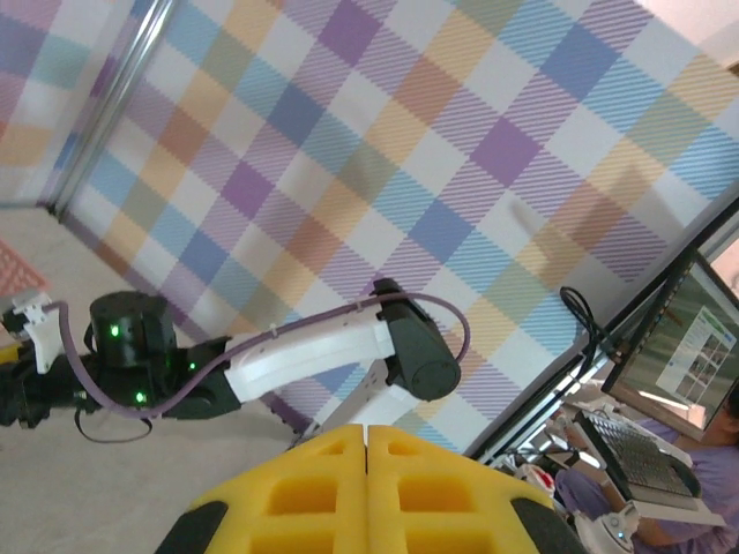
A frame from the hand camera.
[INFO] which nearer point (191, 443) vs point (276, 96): point (191, 443)
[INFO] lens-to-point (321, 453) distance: 7.8 centimeters
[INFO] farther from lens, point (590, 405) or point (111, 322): point (590, 405)
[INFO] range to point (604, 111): 73.2 centimeters
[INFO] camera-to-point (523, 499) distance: 6.2 centimeters
